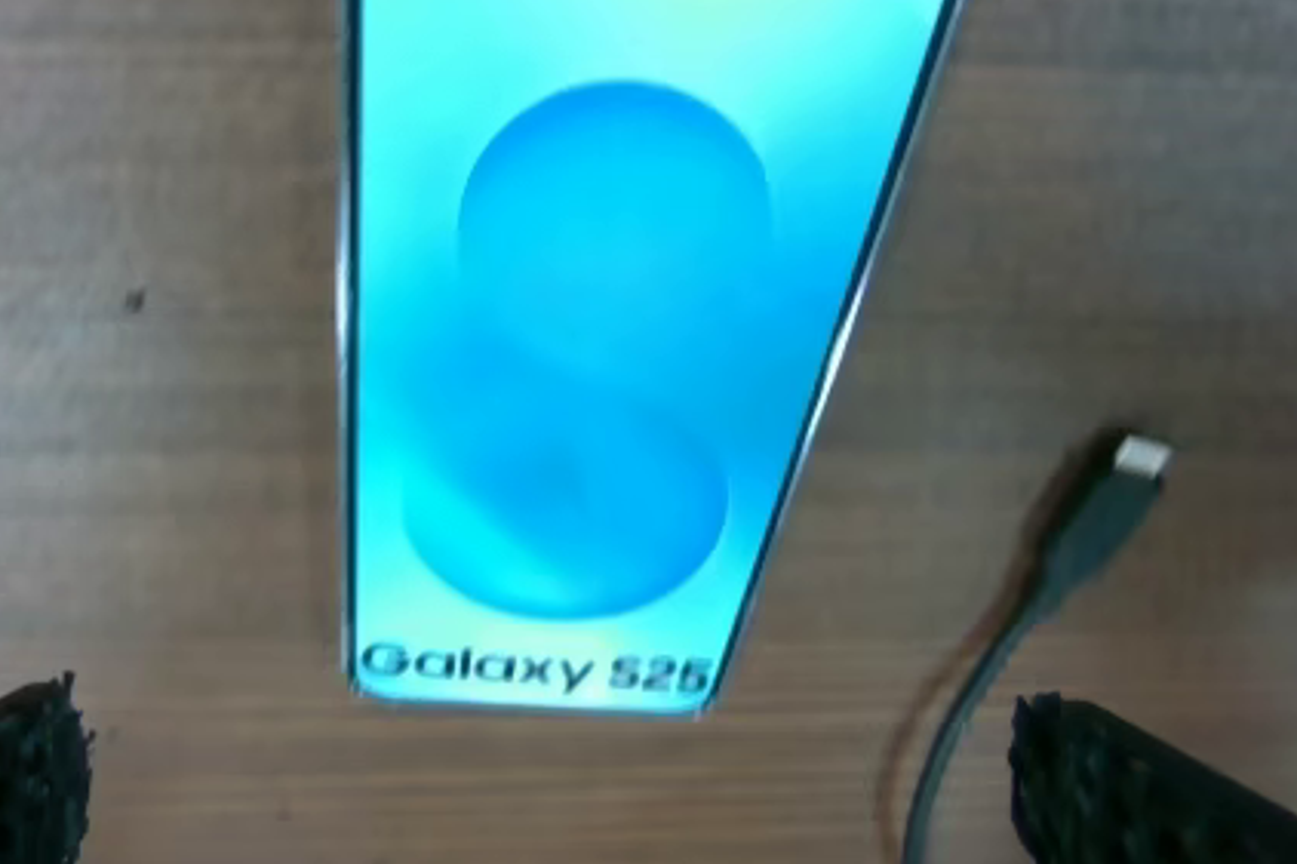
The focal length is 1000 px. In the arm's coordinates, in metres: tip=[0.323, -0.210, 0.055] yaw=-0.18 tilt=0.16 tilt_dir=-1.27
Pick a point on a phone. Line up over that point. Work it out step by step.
Phone: pixel (646, 16)
Going straight down, the gripper lands at: (535, 393)
Offset right in the image ≈ 0.014 m
Offset up in the image ≈ 0.052 m
Image right, in the arm's axes = (cos(yaw), sin(yaw)) = (cos(-0.18), sin(-0.18)) = (0.984, -0.179)
Image up, in the arm's axes = (-sin(yaw), cos(yaw)) = (0.179, 0.984)
Move = offset right × image right + offset up × image up = 0.014 × (0.984, -0.179) + 0.052 × (0.179, 0.984) = (0.023, 0.049) m
Goal = tip + move = (0.323, -0.210) + (0.023, 0.049) = (0.346, -0.161) m
Distance to move = √(0.023² + 0.049²) = 0.054 m
Lined up to begin with (within 0.02 m)? 0.054 ≥ 0.02, so no
